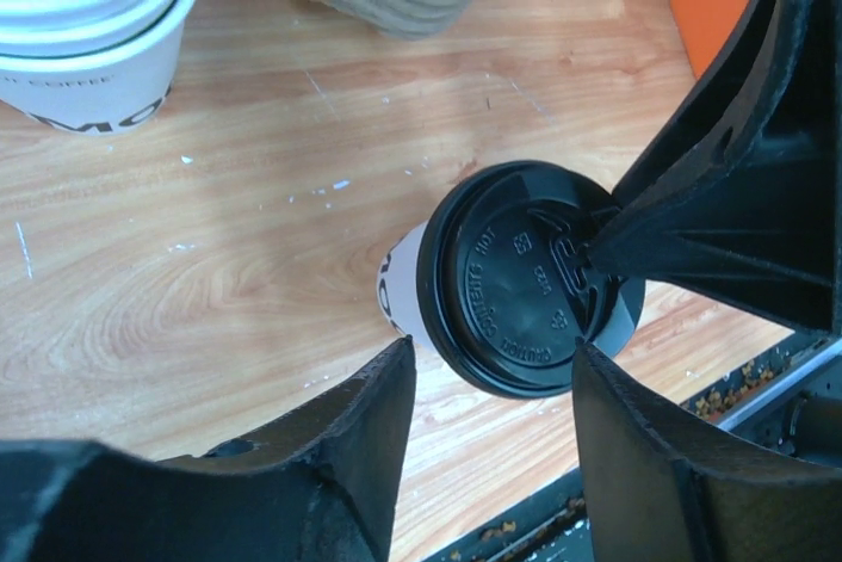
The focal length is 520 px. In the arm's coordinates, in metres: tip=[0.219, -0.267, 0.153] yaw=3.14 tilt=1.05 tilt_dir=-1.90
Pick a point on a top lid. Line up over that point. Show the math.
Top lid: at (37, 29)
Where the gripper would land: (452, 348)
Offset right in the image ≈ -0.110 m
Offset up in the image ≈ 0.074 m
Image right, in the arm's axes = (cos(yaw), sin(yaw)) = (cos(3.14), sin(3.14)) = (-1.000, 0.002)
Image up, in the arm's axes = (-sin(yaw), cos(yaw)) = (-0.002, -1.000)
Move = offset right · image right + offset up · image up = -0.110 · (-1.000, 0.002) + 0.074 · (-0.002, -1.000) = (0.110, -0.074) m
Target = tip + move = (0.219, -0.267) + (0.110, -0.074) = (0.329, -0.341) m
Length of the move = √(0.110² + (-0.074)²) = 0.133 m
Lined up before moving (within 0.02 m)? 0.133 ≥ 0.02, so no
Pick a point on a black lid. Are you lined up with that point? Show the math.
Black lid: at (515, 297)
Where the gripper would land: (452, 348)
Offset right in the image ≈ 0.020 m
Offset up in the image ≈ 0.018 m
Image right, in the arm's axes = (cos(yaw), sin(yaw)) = (cos(3.14), sin(3.14)) = (-1.000, 0.002)
Image up, in the arm's axes = (-sin(yaw), cos(yaw)) = (-0.002, -1.000)
Move = offset right · image right + offset up · image up = 0.020 · (-1.000, 0.002) + 0.018 · (-0.002, -1.000) = (-0.020, -0.018) m
Target = tip + move = (0.219, -0.267) + (-0.020, -0.018) = (0.199, -0.285) m
Length of the move = √((-0.020)² + (-0.018)²) = 0.027 m
Lined up (within 0.02 m)? 0.027 ≥ 0.02, so no
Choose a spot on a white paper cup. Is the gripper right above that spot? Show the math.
White paper cup: at (79, 54)
Where the gripper would land: (452, 348)
Offset right in the image ≈ -0.106 m
Offset up in the image ≈ 0.077 m
Image right, in the arm's axes = (cos(yaw), sin(yaw)) = (cos(3.14), sin(3.14)) = (-1.000, 0.002)
Image up, in the arm's axes = (-sin(yaw), cos(yaw)) = (-0.002, -1.000)
Move = offset right · image right + offset up · image up = -0.106 · (-1.000, 0.002) + 0.077 · (-0.002, -1.000) = (0.106, -0.077) m
Target = tip + move = (0.219, -0.267) + (0.106, -0.077) = (0.325, -0.344) m
Length of the move = √(0.106² + (-0.077)²) = 0.131 m
Lined up (within 0.02 m)? 0.131 ≥ 0.02, so no
